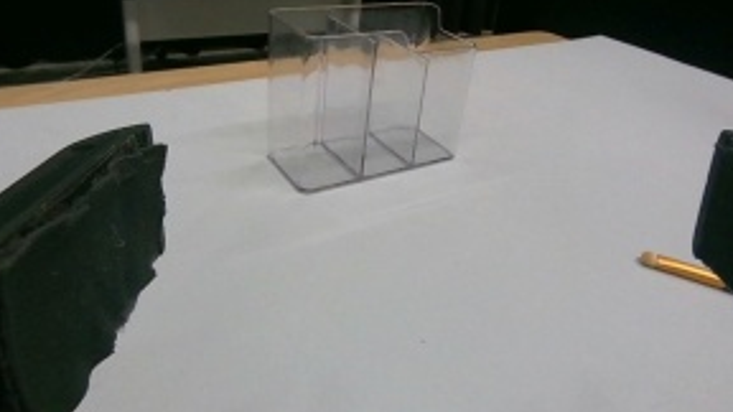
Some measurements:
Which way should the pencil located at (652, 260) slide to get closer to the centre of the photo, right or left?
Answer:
left
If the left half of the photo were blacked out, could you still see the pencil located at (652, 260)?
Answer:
yes
